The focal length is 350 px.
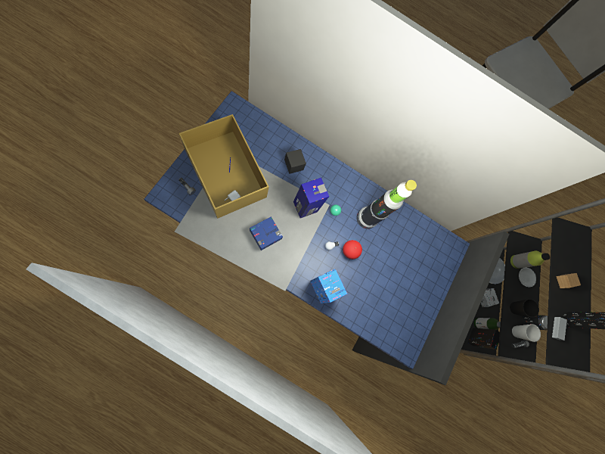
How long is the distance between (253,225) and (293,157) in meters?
0.30

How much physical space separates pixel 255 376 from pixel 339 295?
484 mm

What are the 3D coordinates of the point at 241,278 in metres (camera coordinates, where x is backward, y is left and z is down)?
(-1.951, 0.340, 0.289)

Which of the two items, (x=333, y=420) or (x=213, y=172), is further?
(x=333, y=420)

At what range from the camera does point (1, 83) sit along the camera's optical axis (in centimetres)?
198.0

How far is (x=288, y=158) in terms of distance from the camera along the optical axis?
130.9 centimetres

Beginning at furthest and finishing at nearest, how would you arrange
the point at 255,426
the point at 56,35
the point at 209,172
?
the point at 56,35 → the point at 255,426 → the point at 209,172

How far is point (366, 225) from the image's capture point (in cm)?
133.3

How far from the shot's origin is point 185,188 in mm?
1269

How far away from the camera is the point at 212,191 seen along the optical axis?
4.252 feet

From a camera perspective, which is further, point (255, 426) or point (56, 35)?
point (56, 35)

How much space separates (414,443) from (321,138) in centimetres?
169.6

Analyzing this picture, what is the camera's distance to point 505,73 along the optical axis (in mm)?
2009

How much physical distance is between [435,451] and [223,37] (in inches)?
109.76

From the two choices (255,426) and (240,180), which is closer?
(240,180)

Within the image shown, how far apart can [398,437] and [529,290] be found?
3.410ft

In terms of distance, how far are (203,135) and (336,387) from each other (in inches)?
57.74

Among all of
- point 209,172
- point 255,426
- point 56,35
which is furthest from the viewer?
point 56,35

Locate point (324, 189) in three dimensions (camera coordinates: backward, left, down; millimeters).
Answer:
(-1163, -74, -125)

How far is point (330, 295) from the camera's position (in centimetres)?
113.5

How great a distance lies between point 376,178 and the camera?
1.68 m

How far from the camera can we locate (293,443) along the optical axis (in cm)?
180.3

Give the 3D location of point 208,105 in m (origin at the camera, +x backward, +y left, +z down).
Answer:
(-2.158, 0.582, -0.750)
